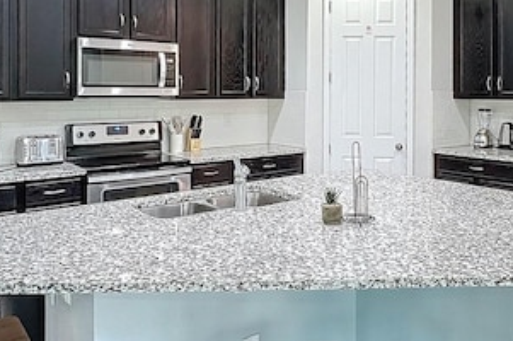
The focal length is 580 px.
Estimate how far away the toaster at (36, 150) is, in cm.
411.3
